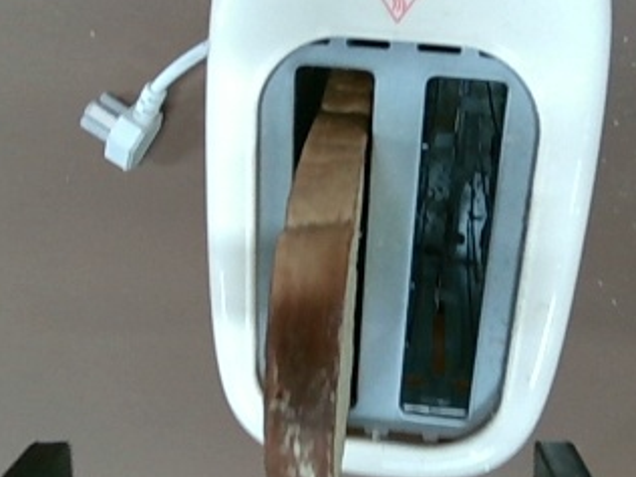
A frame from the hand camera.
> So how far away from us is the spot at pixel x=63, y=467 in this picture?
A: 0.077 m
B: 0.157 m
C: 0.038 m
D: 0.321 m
B: 0.157 m
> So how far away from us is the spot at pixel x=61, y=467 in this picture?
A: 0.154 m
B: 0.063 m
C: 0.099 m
A: 0.154 m
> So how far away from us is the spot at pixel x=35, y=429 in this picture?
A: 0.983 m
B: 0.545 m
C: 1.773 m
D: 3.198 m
B: 0.545 m
